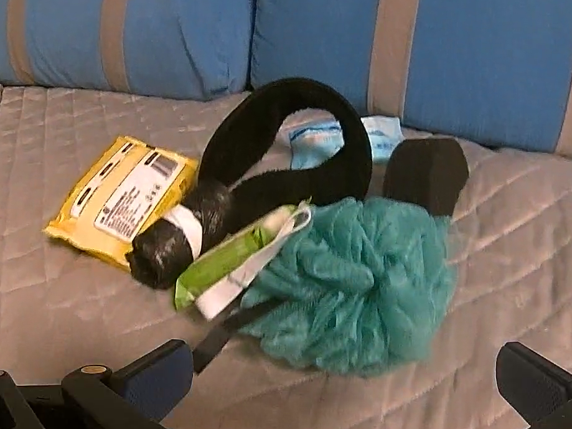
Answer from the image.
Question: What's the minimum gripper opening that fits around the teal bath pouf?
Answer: approx. 11.2 cm

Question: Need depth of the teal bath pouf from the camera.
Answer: approx. 24.6 cm

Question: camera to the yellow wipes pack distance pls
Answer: approx. 36.0 cm

